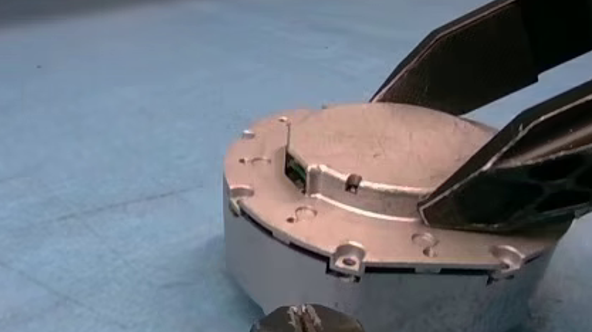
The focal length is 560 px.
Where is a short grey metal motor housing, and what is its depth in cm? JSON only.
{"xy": [325, 185], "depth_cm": 14.0}
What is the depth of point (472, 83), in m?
0.171
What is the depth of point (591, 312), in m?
0.166
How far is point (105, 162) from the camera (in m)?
0.242
